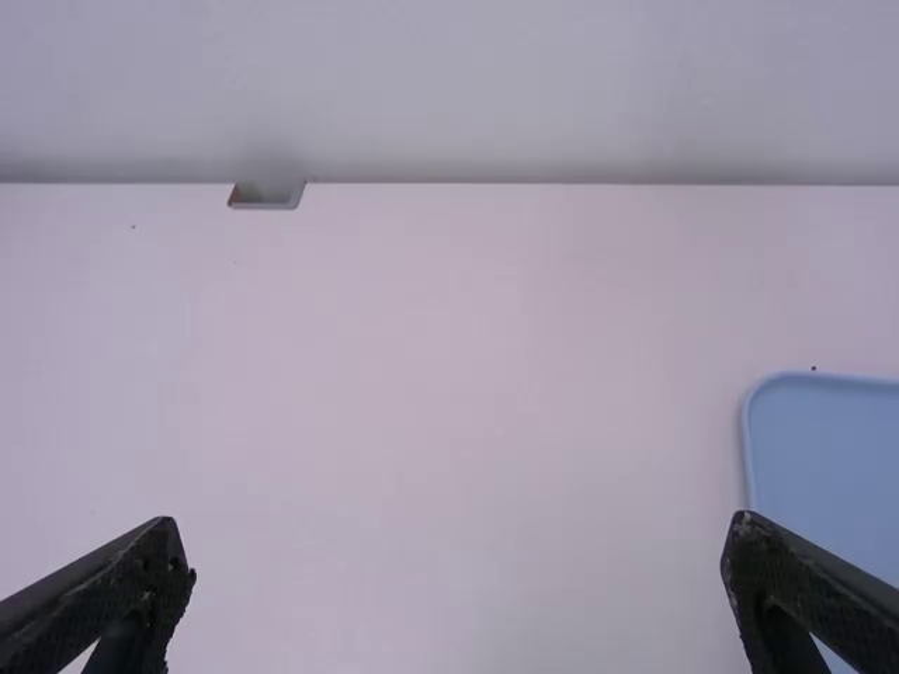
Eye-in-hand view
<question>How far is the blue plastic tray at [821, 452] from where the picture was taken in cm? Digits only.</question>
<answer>31.5</answer>
